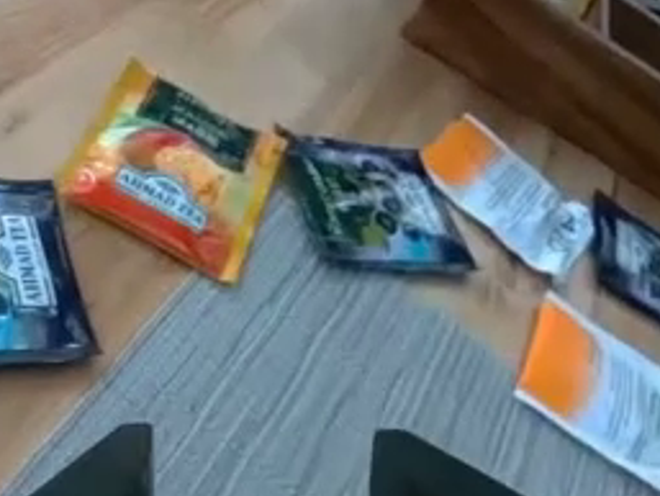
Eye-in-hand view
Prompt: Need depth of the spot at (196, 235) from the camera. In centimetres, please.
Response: 26.8cm

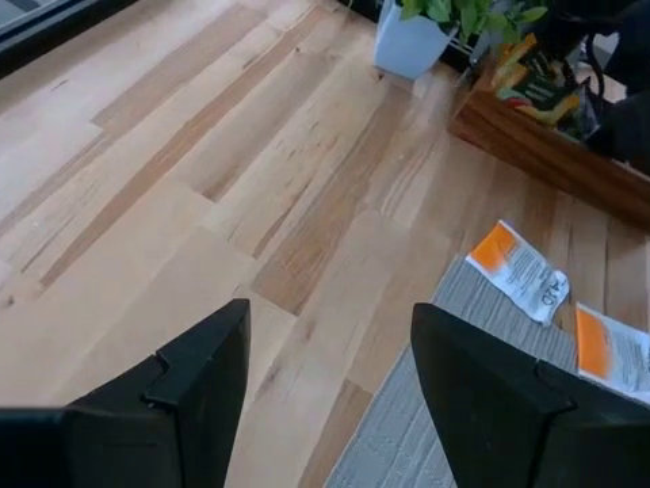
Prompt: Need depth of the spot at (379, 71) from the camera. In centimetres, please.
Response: 46.2cm

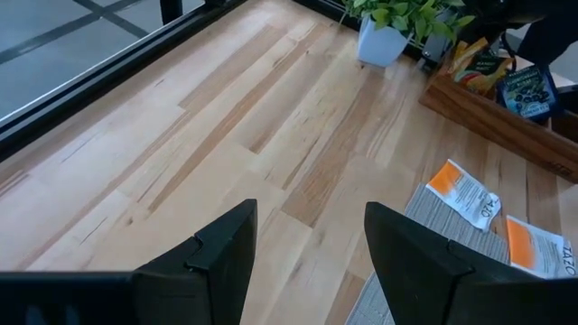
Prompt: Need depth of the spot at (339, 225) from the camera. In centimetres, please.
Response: 29.5cm

